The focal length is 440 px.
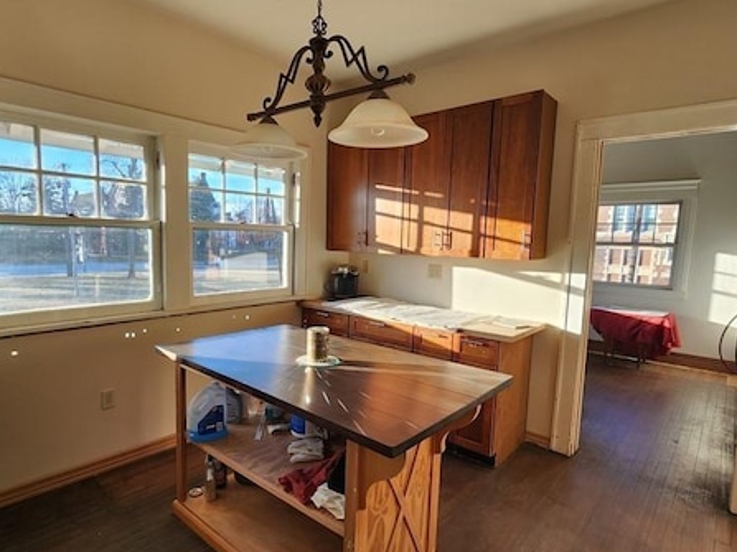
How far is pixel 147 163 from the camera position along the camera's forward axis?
270 cm

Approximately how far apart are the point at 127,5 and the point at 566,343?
133 inches

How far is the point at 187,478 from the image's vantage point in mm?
2359

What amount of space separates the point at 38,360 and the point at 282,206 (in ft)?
6.54

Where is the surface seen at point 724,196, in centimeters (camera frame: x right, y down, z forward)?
(394, -87, 537)

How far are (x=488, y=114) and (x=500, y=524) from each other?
94.9 inches

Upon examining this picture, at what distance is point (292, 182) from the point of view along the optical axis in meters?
3.61

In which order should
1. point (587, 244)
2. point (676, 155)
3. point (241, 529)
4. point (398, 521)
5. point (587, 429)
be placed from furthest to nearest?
point (676, 155)
point (587, 429)
point (587, 244)
point (241, 529)
point (398, 521)

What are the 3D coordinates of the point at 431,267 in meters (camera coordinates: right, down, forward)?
(0.49, -0.06, 3.71)

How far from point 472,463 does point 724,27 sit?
9.13ft

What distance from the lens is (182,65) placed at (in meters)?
2.76

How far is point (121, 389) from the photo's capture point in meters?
2.58

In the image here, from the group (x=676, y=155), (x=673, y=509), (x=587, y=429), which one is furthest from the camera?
(x=676, y=155)

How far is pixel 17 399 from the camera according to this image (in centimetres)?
215

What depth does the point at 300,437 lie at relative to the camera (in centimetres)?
203

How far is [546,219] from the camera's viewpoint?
10.0ft

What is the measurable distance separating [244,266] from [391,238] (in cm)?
116

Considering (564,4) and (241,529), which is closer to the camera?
(241,529)

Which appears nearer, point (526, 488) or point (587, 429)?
point (526, 488)

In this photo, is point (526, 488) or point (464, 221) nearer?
point (526, 488)

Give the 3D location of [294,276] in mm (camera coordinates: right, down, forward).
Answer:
(-637, 4, 3674)

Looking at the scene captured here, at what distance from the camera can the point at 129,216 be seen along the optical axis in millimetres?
2626

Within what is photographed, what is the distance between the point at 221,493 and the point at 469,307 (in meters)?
2.17
